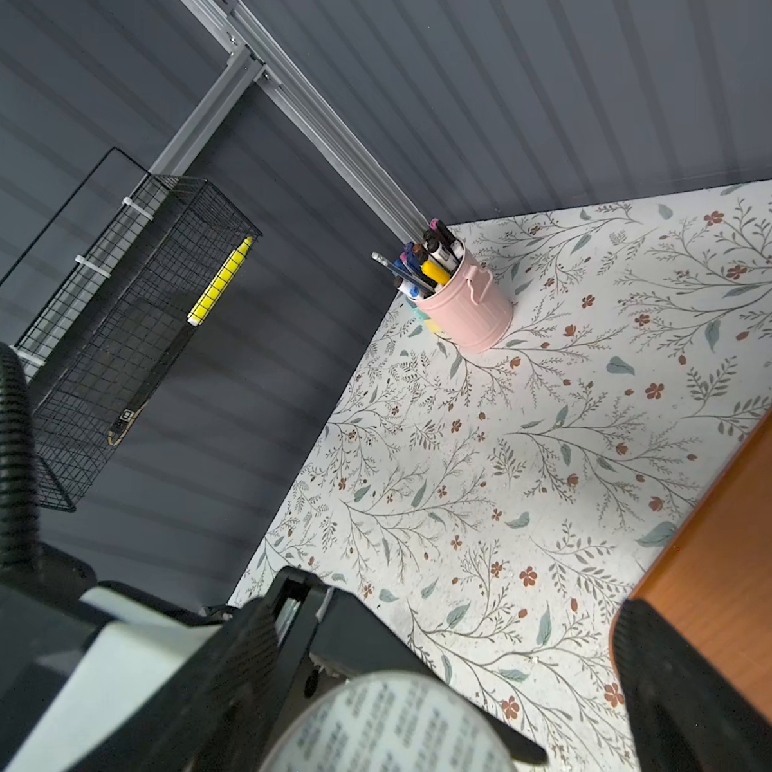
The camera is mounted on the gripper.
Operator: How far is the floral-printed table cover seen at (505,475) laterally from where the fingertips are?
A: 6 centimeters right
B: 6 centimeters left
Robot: A
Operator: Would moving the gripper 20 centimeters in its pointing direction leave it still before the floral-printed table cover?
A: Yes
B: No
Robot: A
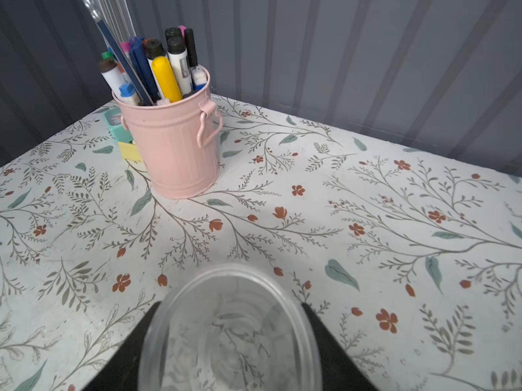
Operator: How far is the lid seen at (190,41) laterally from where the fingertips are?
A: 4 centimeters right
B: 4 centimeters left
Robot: B
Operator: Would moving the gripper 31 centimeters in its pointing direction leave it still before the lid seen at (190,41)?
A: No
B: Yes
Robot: A
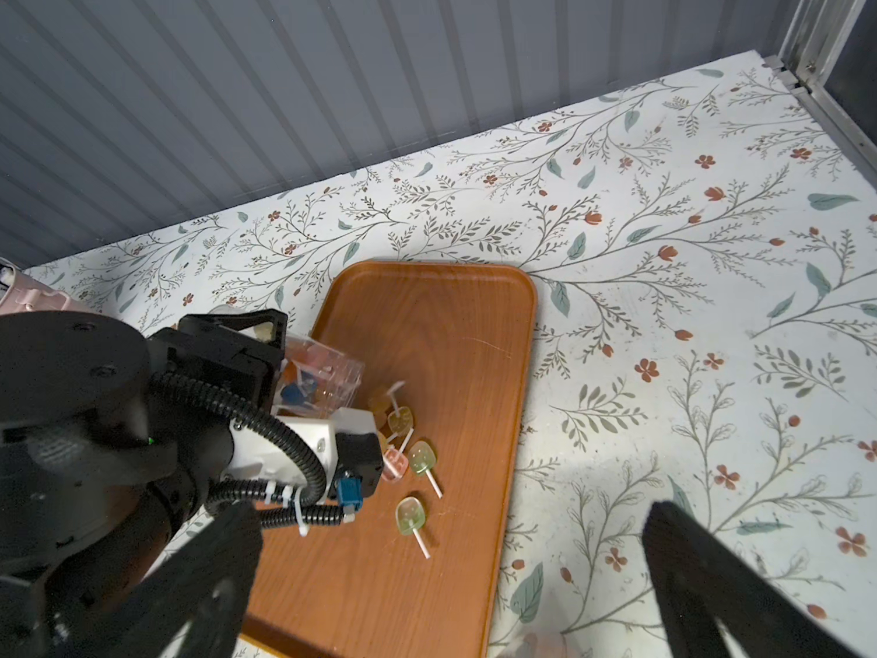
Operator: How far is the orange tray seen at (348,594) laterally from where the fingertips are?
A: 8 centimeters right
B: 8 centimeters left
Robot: B
